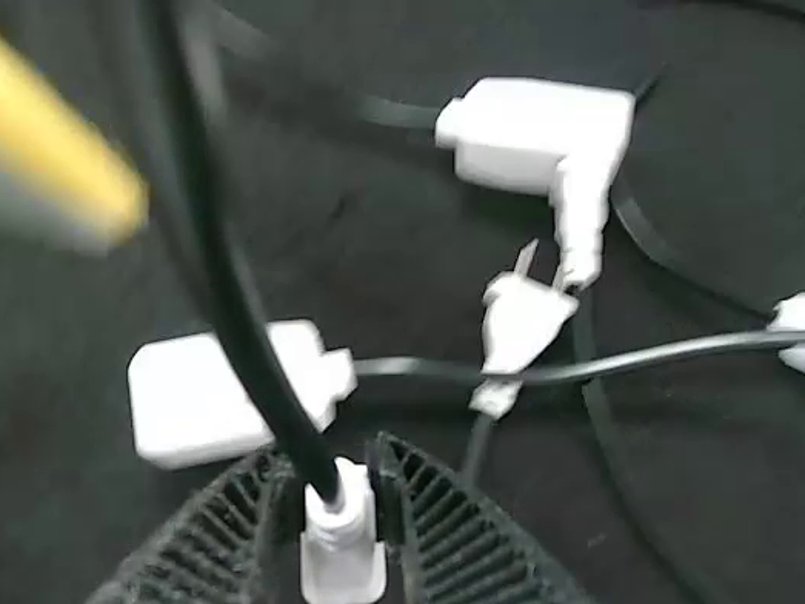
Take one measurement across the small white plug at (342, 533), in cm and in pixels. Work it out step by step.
Physical span ≈ 1.4 cm
Opposite edges: (300, 533), (376, 533)
Span in pixels = 376 - 300 = 76 px
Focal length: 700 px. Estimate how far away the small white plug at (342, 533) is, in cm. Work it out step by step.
Distance from the camera = focal length * physical span / span in pixels = 700 * 1.4 / 76 = 12.9 cm
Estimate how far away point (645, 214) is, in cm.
23.1
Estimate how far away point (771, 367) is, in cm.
21.1
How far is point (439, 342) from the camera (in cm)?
21.3
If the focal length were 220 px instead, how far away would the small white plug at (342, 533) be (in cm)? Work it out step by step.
Distance from the camera = focal length * physical span / span in pixels = 220 * 1.4 / 76 = 4.1 cm
